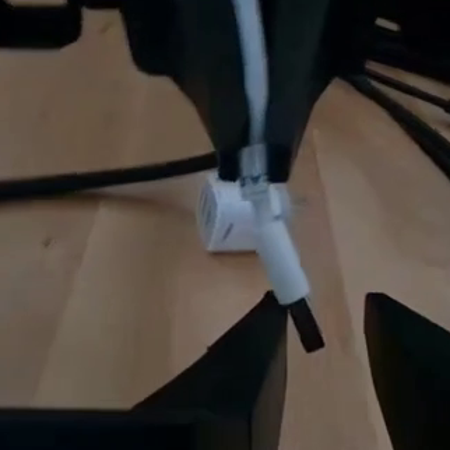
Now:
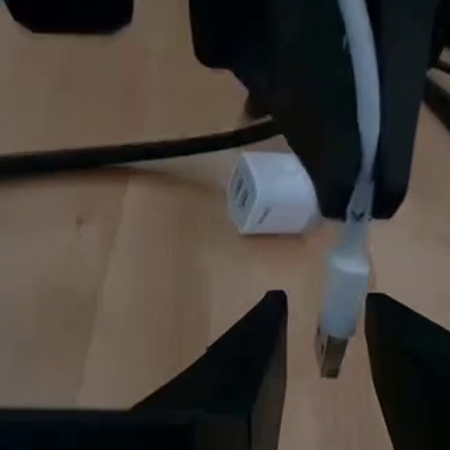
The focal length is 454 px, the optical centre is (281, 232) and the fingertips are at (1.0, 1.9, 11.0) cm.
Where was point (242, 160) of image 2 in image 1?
[206, 183]
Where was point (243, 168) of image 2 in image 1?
[207, 190]
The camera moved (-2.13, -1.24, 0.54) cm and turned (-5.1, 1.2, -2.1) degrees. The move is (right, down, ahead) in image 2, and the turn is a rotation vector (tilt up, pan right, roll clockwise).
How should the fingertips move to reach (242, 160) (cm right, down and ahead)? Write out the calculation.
Same point in image 1: (206, 183)
Lens distortion: small
Without the rotation = (206, 183) rotated by (5.1, -1.2, 2.1) degrees = (198, 138)
Shift in x = 198 - 242 = -44 px
Pixels from centre = 198 - 281 = -83 px
Depth = (focal length · move right - pixels from centre · move ahead) / shift = (454 · (-2.13) - (-83) · 0.54) / (-44) = (-967.02 - (-44.82)) / (-44) = -922.2 / (-44) = 21.0 cm
Right of the camera = (x - centre x) · depth / focal length = (242 - 281) · 21.0 / 454 = -1.8 cm
Down from the camera = (y - centre y) · depth / focal length = (160 - 232) · 21.0 / 454 = -3.3 cm
From the fingertips = (right, down, depth) - fingertips = (-1.8, -3.3, 21.0) - (1.0, 1.9, 11.0) = (-2.8, -5.2, 10.0) cm
Would closing now pinch that exact spot? no
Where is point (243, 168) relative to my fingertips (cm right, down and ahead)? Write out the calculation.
Same point in image 1: (207, 190)
Lens distortion: small
Without the rotation = (207, 190) rotated by (5.1, -1.2, 2.1) degrees = (199, 146)
Shift in x = 199 - 243 = -44 px
Pixels from centre = 199 - 281 = -82 px
Depth = (focal length · move right - pixels from centre · move ahead) / shift = (454 · (-2.13) - (-82) · 0.54) / (-44) = (-967.02 - (-44.28)) / (-44) = -922.74 / (-44) = 21.0 cm
Right of the camera = (x - centre x) · depth / focal length = (243 - 281) · 21.0 / 454 = -1.8 cm
Down from the camera = (y - centre y) · depth / focal length = (168 - 232) · 21.0 / 454 = -3.0 cm
From the fingertips = (right, down, depth) - fingertips = (-1.8, -3.0, 21.0) - (1.0, 1.9, 11.0) = (-2.8, -4.9, 10.0) cm
Would closing now pinch that exact spot? no
